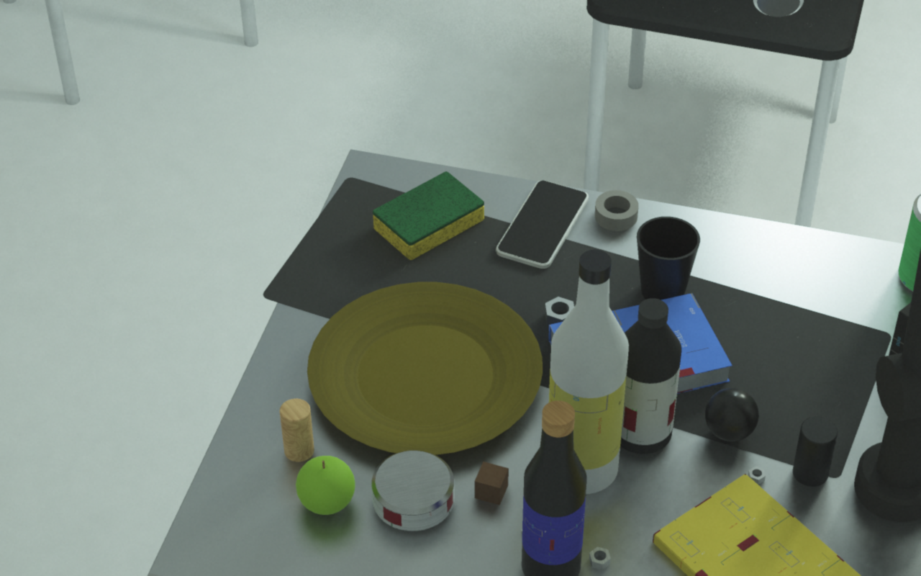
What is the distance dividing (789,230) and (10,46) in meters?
2.012

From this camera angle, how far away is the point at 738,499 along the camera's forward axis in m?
1.848

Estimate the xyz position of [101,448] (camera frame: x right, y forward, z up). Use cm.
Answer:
(-57.5, 287.8, -25.6)

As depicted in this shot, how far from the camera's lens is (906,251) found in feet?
6.744

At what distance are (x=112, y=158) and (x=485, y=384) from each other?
1.602 metres

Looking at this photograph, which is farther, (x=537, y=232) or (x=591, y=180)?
(x=591, y=180)

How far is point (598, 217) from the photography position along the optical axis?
7.078 ft

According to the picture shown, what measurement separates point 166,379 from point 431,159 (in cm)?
70.4

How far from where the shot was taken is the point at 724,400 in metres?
1.889

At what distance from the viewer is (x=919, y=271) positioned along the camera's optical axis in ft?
5.435

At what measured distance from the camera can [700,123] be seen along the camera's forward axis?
11.297ft

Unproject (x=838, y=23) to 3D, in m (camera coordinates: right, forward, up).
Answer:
(0.610, 2.902, 0.427)

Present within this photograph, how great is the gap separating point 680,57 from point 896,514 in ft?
6.194

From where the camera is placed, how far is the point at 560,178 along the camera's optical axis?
333.4 cm

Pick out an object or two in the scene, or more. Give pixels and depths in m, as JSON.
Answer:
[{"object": "can", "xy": [413, 490], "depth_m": 1.831}, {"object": "nut", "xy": [601, 554], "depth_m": 1.811}]

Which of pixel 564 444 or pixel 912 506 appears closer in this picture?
pixel 564 444

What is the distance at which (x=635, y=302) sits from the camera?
2.069 metres
